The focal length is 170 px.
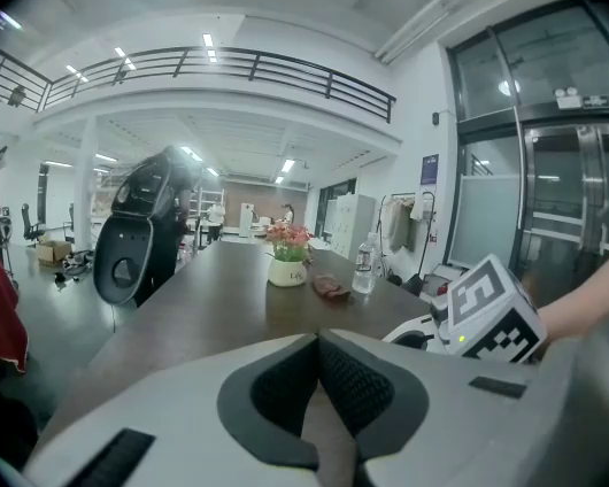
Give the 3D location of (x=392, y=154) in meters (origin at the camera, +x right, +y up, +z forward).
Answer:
(1.605, 1.665, 2.804)

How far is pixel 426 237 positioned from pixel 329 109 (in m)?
2.306

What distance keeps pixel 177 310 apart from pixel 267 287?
0.247m

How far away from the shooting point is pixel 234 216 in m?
5.848

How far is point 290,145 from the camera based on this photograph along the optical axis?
3.605 meters

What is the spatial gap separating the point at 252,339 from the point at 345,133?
2.999 m

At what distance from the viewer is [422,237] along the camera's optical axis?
216.8 cm

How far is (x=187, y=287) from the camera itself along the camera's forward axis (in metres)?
0.406

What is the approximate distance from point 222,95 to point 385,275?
3602 mm

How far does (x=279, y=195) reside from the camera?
6188mm

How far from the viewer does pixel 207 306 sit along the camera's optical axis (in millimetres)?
347

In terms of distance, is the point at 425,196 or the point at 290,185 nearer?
the point at 425,196

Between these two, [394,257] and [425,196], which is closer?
[425,196]

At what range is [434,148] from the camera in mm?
2013

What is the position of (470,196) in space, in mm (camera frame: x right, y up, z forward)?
(2295, 670, 1800)

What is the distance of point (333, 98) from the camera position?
246.4 cm

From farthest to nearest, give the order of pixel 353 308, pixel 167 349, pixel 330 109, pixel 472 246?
1. pixel 330 109
2. pixel 472 246
3. pixel 353 308
4. pixel 167 349

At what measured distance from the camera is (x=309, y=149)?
3.742 metres

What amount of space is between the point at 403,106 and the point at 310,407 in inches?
160.53

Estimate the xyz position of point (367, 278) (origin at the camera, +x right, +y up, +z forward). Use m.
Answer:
(0.200, -0.113, 0.530)

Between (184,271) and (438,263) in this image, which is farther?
(438,263)

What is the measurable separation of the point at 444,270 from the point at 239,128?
4075 mm

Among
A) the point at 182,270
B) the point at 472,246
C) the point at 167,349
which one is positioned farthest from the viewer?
the point at 472,246
